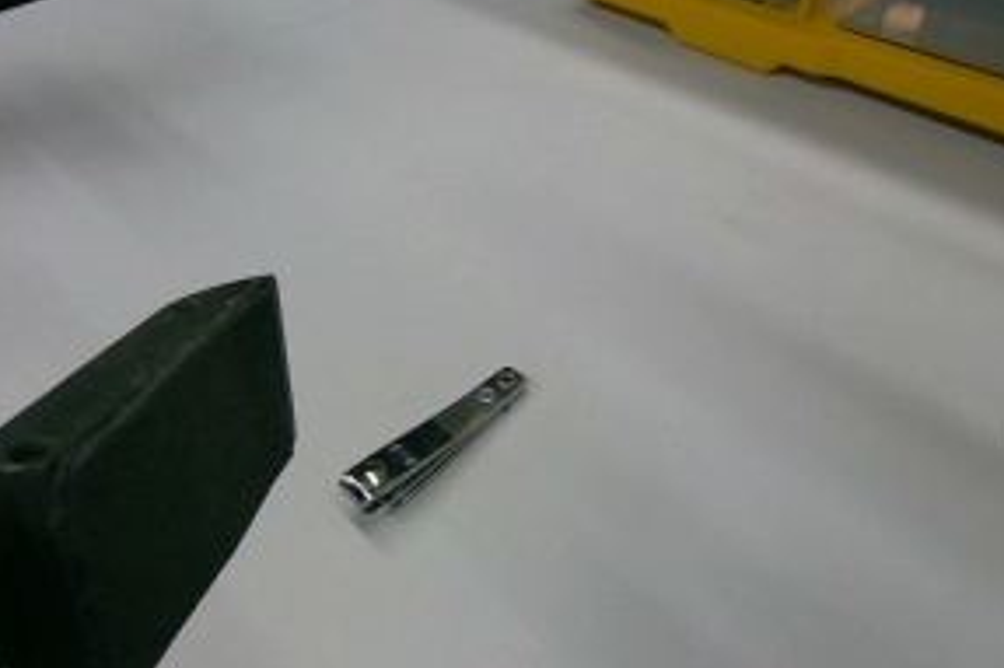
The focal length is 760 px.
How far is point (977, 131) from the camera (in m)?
0.292
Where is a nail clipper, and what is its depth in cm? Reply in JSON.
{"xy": [432, 442], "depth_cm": 20.2}
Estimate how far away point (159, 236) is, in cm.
28.7
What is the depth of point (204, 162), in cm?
32.2
